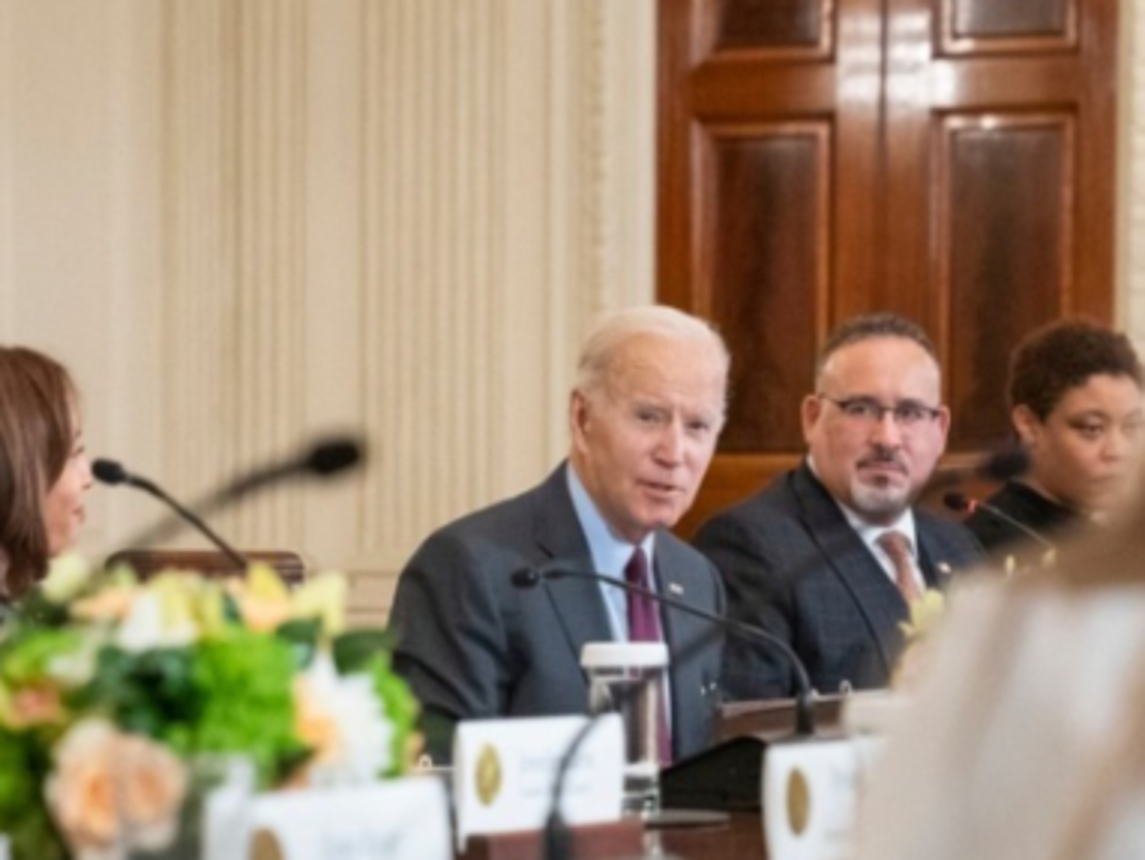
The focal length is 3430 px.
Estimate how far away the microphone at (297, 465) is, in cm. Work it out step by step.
Edge pixels: (192, 508), (367, 443)
Real span across the line of sight: about 17.0 cm
Span in the image = sqrt((367 - 192)^2 + (508 - 443)^2) = 187 px
Depth = focal length * real span / span in the image = 3430 * 17.0 / 187 = 311.8 cm
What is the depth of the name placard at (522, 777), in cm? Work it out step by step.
Edge pixels: (452, 779), (624, 779)
Real span across the line of sight: about 14.9 cm
Span in the image = 624 - 452 = 172 px
Depth = focal length * real span / span in the image = 3430 * 14.9 / 172 = 297.1 cm
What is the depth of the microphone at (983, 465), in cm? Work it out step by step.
Edge pixels: (927, 482), (1029, 461)
Real span across the line of sight: about 11.4 cm
Span in the image = sqrt((1029 - 927)^2 + (482 - 461)^2) = 104 px
Depth = focal length * real span / span in the image = 3430 * 11.4 / 104 = 376.0 cm
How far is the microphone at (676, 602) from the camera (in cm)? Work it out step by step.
Edge pixels: (517, 568), (813, 726)
Real span across the line of sight: about 31.8 cm
Span in the image = sqrt((813 - 517)^2 + (726 - 568)^2) = 336 px
Depth = focal length * real span / span in the image = 3430 * 31.8 / 336 = 324.6 cm
